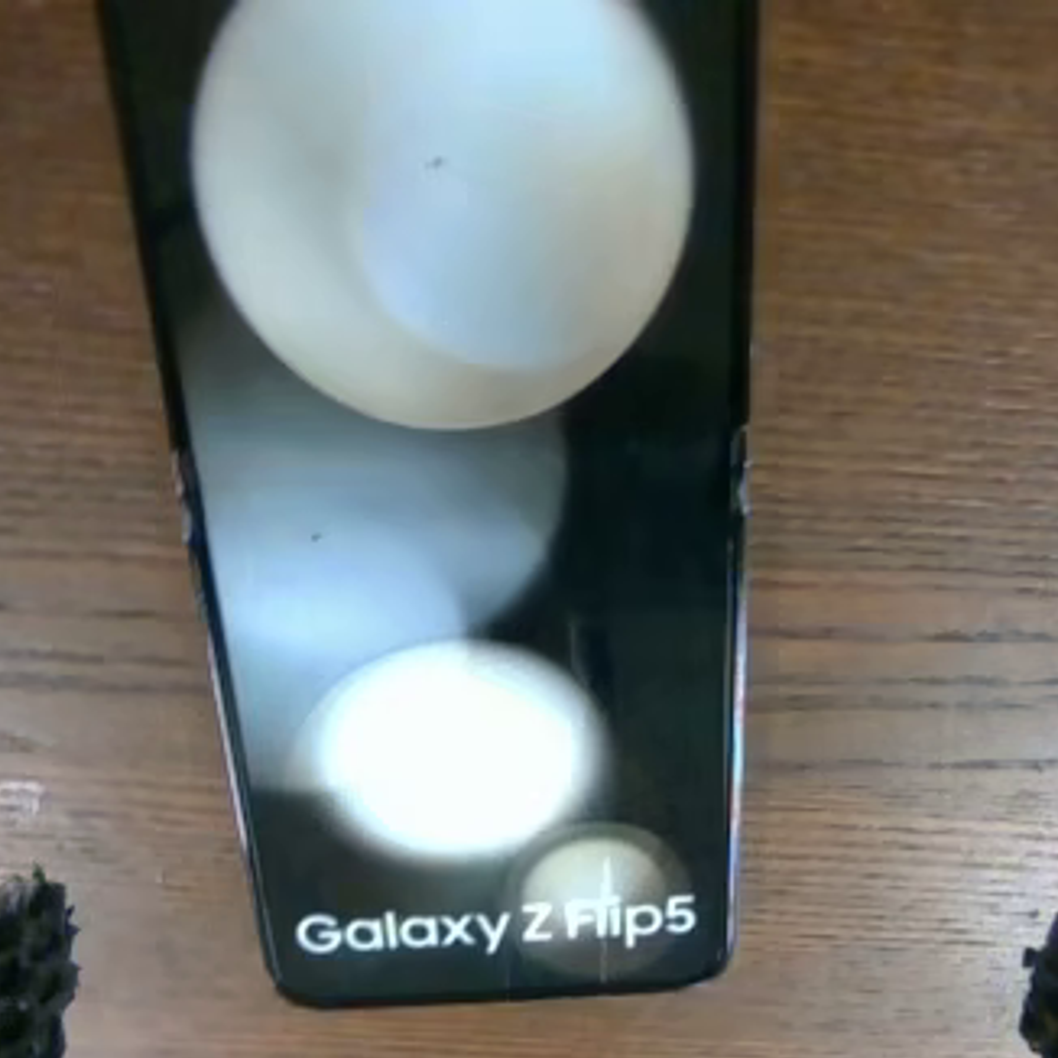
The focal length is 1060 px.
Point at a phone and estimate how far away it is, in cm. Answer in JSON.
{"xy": [446, 173], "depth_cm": 11.8}
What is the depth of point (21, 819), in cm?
15.4
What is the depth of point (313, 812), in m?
0.147
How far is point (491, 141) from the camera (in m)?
0.117
